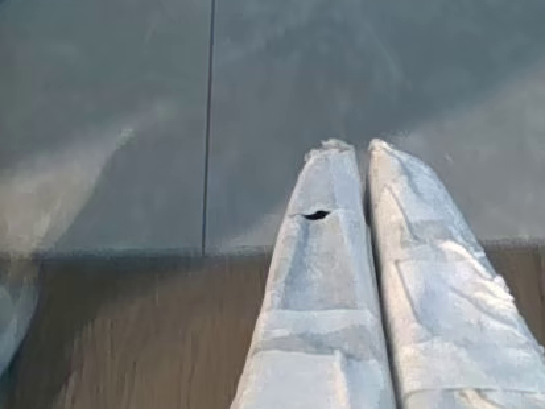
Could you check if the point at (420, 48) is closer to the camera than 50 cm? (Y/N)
N
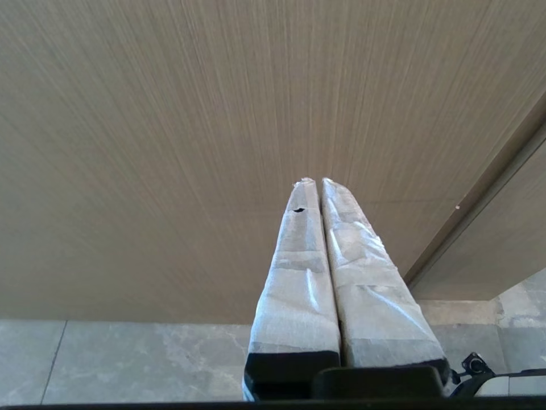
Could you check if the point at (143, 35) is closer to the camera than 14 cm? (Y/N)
N
